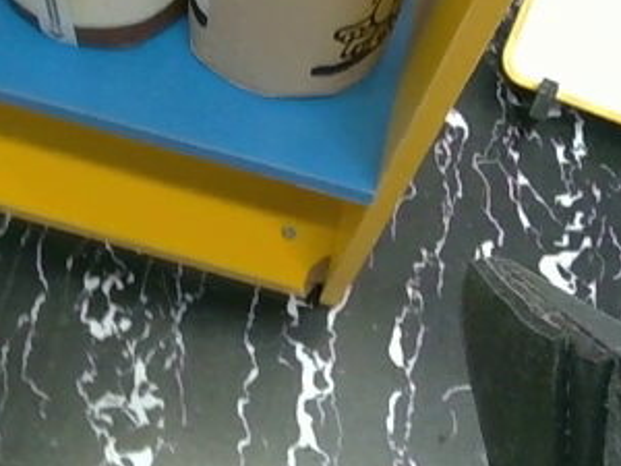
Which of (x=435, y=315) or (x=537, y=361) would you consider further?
(x=435, y=315)

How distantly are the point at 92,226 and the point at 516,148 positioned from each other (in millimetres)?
311

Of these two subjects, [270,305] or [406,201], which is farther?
[406,201]

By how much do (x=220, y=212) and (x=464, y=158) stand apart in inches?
7.36

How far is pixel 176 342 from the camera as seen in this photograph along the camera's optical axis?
49.5cm

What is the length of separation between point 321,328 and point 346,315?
0.73 inches

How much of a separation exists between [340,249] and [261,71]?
0.132 meters

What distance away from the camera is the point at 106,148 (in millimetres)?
531

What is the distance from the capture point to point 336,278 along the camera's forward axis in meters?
0.491

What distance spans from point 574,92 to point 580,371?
1.758ft

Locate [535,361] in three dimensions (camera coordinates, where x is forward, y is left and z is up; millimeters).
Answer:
(115, -31, -18)

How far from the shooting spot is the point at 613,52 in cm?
59.6

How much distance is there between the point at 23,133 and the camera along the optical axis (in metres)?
0.524

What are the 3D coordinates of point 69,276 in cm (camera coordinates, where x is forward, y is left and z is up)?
(50.0, 15.0, -2.7)

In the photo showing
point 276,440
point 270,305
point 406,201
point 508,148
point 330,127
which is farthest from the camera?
point 508,148

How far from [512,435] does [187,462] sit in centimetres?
36.8

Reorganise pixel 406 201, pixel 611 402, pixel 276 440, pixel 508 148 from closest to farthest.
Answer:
pixel 611 402
pixel 276 440
pixel 406 201
pixel 508 148

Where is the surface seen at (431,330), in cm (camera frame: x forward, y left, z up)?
(53.0, -7.6, -6.1)

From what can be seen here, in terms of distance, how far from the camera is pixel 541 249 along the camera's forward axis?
57.1 centimetres

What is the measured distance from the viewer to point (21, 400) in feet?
1.519

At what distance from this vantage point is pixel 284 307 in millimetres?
518

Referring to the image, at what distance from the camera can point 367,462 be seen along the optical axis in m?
0.485
